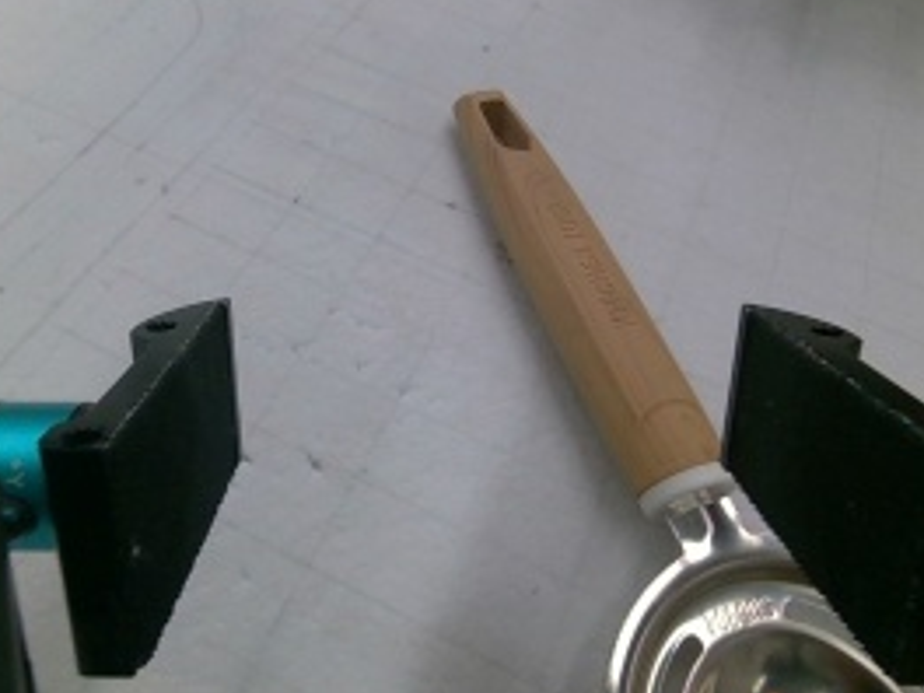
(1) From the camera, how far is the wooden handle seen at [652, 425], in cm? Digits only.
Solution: 14.8
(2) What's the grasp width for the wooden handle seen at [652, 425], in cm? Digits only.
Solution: 2.1
